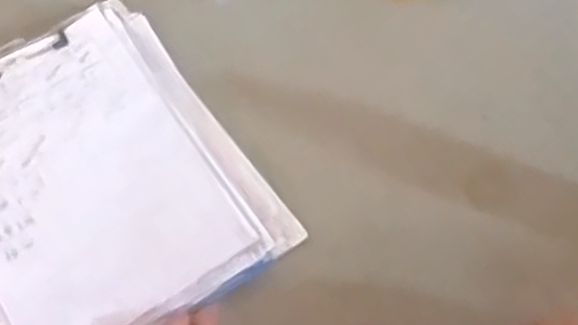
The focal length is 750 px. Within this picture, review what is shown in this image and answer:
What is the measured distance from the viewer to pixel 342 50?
74.3 cm

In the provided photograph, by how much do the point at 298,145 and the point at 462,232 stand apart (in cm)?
15.9

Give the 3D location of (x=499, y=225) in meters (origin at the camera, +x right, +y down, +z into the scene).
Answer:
(0.175, 0.052, 0.666)

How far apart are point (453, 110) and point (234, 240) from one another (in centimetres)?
24.6

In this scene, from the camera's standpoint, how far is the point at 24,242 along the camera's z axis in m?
0.608

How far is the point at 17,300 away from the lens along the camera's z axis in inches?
22.83

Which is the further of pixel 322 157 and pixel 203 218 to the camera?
pixel 322 157

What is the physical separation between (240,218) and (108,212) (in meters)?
0.112

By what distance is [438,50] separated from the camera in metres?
0.744

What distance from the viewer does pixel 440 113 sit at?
71.2 centimetres

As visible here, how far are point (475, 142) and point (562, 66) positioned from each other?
0.366 ft

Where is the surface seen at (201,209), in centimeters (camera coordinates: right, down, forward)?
(-7.3, 3.9, 62.5)

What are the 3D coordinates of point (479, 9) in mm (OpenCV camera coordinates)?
(182, -148, 753)

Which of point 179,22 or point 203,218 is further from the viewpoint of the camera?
point 179,22

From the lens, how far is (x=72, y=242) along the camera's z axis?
610 mm

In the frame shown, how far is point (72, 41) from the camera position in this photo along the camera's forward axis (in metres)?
0.698

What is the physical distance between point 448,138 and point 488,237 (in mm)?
95

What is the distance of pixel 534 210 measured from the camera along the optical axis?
0.668 meters

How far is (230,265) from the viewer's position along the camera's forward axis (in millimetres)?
605

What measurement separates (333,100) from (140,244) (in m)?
0.232

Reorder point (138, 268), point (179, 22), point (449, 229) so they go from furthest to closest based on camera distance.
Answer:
1. point (179, 22)
2. point (449, 229)
3. point (138, 268)

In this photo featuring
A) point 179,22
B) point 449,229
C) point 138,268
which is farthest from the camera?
point 179,22

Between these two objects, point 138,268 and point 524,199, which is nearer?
point 138,268
